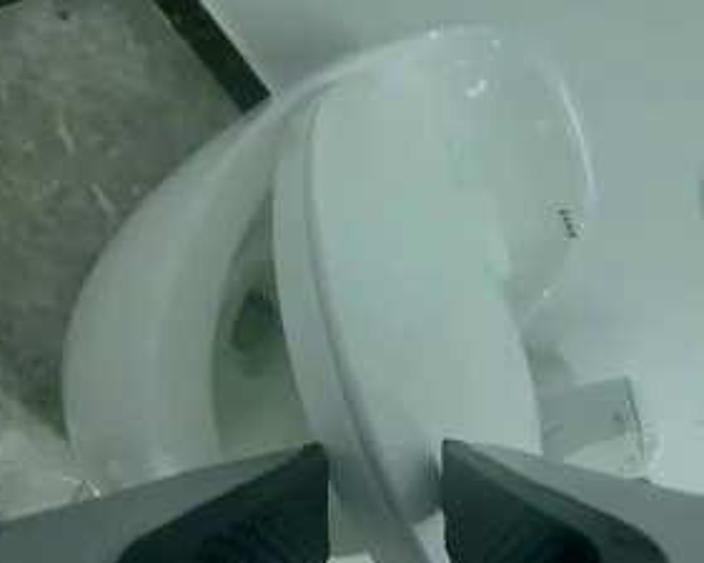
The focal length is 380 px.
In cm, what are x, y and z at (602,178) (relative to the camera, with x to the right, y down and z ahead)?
(53.4, -21.7, 69.7)

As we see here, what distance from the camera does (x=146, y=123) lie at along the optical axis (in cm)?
62.0

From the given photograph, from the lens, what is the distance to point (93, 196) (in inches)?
20.61

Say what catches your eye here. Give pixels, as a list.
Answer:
- white ceramic bowl (144, 349)

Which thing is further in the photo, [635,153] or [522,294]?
[635,153]

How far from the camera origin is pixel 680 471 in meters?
1.58

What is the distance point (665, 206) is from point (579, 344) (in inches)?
20.89

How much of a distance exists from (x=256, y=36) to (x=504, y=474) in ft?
2.79

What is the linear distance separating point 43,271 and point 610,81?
3.196 ft

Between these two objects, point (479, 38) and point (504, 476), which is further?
point (479, 38)

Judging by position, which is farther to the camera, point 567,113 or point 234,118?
point 234,118

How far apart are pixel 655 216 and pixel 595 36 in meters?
0.44

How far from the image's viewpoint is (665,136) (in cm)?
58.7

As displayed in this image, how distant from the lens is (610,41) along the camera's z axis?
0.51 metres

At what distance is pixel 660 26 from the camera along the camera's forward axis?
1.501 feet

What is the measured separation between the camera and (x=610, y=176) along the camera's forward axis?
686mm

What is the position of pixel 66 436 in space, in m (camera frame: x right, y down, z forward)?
(-0.381, 0.210, 0.428)

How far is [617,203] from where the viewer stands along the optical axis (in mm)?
724
